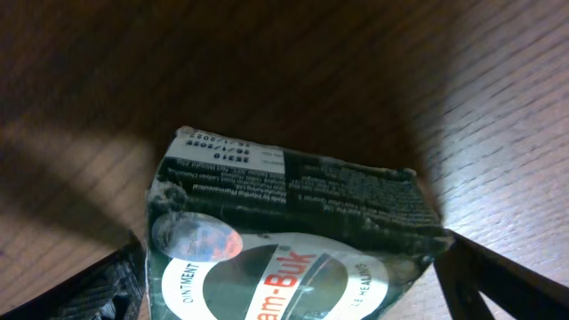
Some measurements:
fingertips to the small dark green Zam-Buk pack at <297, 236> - 4.1 cm
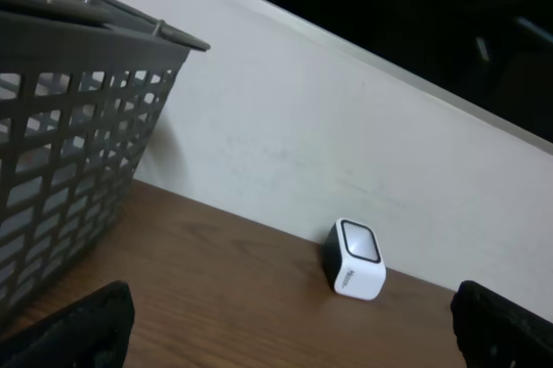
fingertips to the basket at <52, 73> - 16.3 cm
